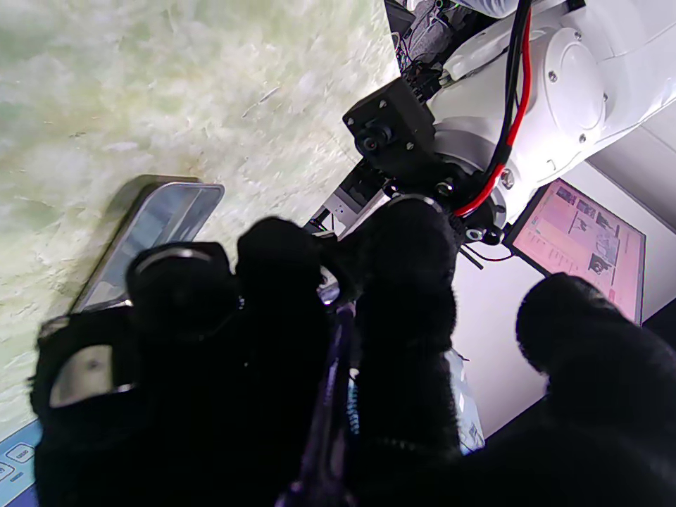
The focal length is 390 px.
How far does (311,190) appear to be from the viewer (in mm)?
766

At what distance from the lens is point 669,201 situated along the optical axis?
3.16m

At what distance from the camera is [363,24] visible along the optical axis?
0.44 metres

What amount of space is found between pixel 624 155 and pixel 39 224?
3691 millimetres

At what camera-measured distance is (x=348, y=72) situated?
0.50m

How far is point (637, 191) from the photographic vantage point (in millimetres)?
3291

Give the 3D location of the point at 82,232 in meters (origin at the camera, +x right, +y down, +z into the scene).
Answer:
(-0.222, -0.019, 0.314)

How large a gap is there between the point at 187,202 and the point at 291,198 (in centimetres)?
33.7

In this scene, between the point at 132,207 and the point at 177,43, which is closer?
the point at 177,43

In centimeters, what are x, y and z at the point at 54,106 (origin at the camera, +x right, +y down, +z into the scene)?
(-17.2, -8.9, 21.6)

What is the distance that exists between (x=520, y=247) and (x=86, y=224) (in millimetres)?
754

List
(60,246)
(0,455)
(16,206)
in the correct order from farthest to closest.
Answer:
(0,455) → (60,246) → (16,206)

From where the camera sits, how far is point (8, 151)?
209mm

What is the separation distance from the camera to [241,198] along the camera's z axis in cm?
52.8

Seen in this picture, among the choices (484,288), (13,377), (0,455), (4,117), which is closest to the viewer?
(4,117)

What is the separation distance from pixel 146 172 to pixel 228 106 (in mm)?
97

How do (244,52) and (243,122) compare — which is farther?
(243,122)

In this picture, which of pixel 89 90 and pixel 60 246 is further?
pixel 60 246

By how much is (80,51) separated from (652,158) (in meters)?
3.61

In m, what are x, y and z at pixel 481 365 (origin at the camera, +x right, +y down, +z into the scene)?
(1.326, 1.051, 3.739)

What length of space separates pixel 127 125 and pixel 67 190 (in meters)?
0.07

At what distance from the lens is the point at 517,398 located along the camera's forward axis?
3.85m

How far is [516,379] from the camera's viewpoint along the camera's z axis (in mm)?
3765
